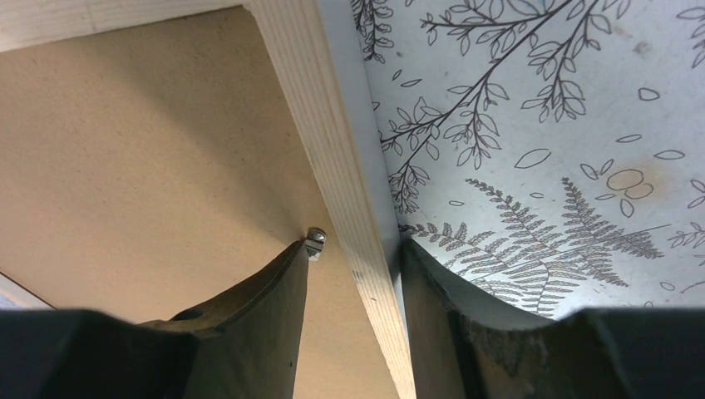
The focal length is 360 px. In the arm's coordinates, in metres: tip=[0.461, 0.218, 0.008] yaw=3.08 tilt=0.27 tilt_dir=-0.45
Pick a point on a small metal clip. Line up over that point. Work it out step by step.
Small metal clip: pixel (317, 234)
Where the gripper would land: (353, 247)
Gap right in the image ≈ -0.014 m
Gap up in the image ≈ 0.007 m
Image right, in the arm's axes = (cos(yaw), sin(yaw)) = (cos(3.08), sin(3.08)) = (-0.998, 0.062)
Image up, in the arm's axes = (-sin(yaw), cos(yaw)) = (-0.062, -0.998)
Move = gap right × image right + gap up × image up = -0.014 × (-0.998, 0.062) + 0.007 × (-0.062, -0.998) = (0.014, -0.008) m
Goal = tip + move = (0.461, 0.218) + (0.014, -0.008) = (0.475, 0.210) m
Distance to move = √(0.014² + (-0.008)²) = 0.016 m
Lined up already (within 0.02 m)? 0.016 < 0.02, so yes
